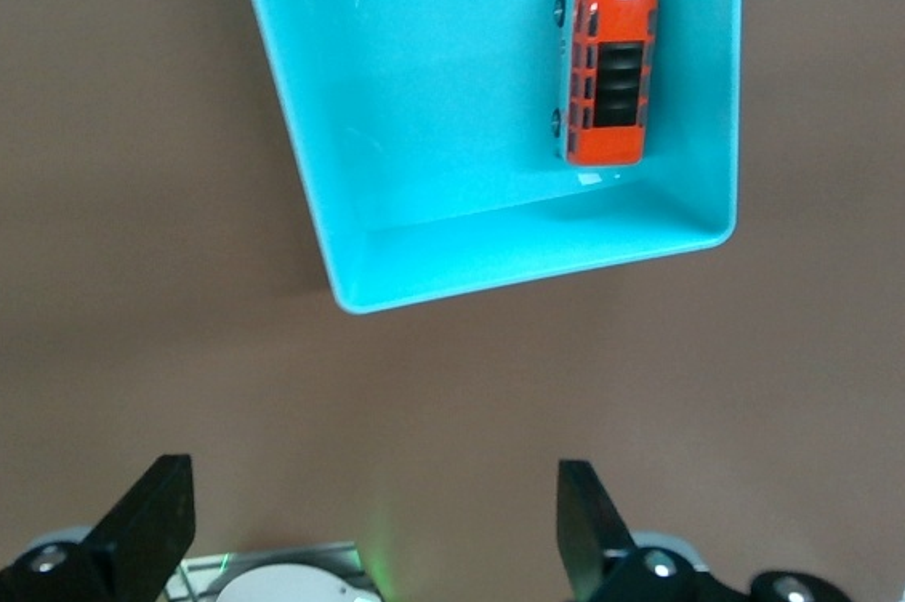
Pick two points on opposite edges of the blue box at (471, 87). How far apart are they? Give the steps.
Physical span ≈ 24.8 cm
Edges: (277, 87), (739, 87)
Apparent span = 739 - 277 = 462 px
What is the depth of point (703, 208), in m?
0.390
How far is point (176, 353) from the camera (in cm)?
49.5
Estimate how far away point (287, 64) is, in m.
0.323
